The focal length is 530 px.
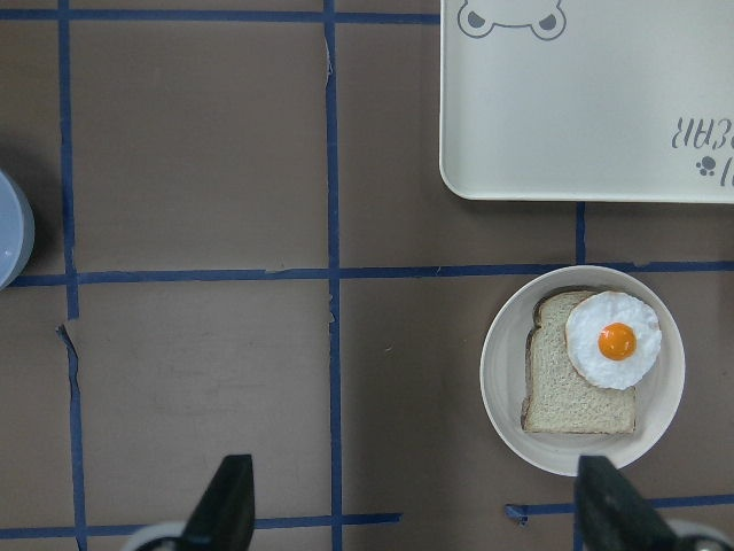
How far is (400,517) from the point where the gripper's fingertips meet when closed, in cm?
40.0

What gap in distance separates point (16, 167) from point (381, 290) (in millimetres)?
352

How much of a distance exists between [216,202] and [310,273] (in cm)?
10.9

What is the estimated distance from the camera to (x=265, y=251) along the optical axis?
50.0 cm

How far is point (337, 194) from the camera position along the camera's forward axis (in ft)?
1.648

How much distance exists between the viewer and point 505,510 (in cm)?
52.5

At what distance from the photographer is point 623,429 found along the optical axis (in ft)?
1.665

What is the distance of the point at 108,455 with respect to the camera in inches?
19.57

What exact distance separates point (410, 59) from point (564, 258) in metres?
0.242

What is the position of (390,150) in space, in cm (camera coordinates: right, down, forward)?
(1.9, -12.0, 50.4)

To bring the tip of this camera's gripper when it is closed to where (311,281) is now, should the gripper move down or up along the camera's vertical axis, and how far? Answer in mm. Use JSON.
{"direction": "up", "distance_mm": 54}

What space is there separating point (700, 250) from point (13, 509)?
70.6 cm

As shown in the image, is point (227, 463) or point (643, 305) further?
point (643, 305)

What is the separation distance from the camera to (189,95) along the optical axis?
0.489 m

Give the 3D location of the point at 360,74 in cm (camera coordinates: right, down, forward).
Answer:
(-0.9, -19.1, 49.9)

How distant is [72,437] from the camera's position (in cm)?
49.4

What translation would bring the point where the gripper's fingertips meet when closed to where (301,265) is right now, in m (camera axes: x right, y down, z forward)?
(-0.078, -0.069, 0.342)

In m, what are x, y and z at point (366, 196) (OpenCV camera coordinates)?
(-0.004, -0.077, 0.504)

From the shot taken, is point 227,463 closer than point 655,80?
Yes

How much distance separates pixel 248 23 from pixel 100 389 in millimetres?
366

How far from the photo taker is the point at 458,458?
0.520m

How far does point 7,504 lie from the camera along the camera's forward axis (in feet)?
1.615

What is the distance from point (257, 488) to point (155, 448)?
103mm

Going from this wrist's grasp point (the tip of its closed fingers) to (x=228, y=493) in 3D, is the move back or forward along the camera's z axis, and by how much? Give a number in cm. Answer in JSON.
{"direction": "back", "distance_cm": 3.6}

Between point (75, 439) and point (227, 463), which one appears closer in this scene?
point (227, 463)
